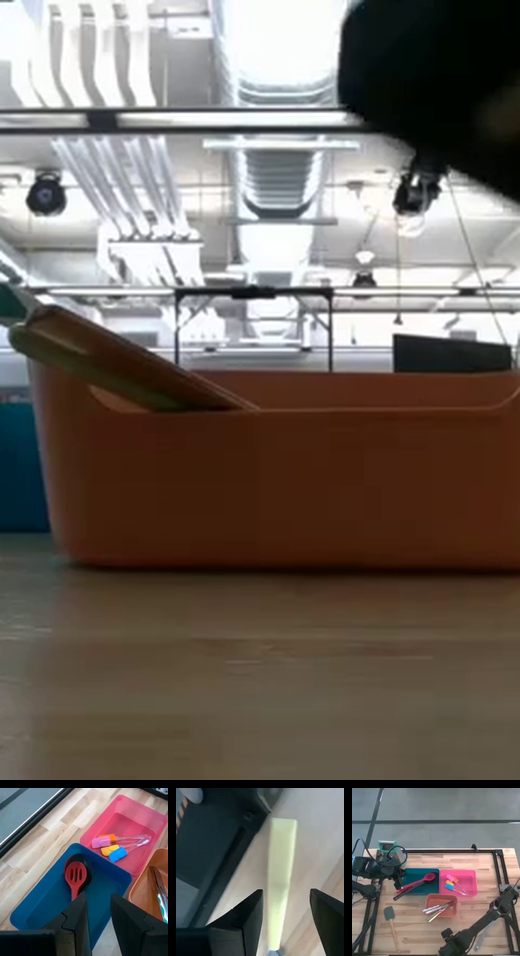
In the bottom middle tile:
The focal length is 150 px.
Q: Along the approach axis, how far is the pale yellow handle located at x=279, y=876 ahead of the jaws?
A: 1.9 cm
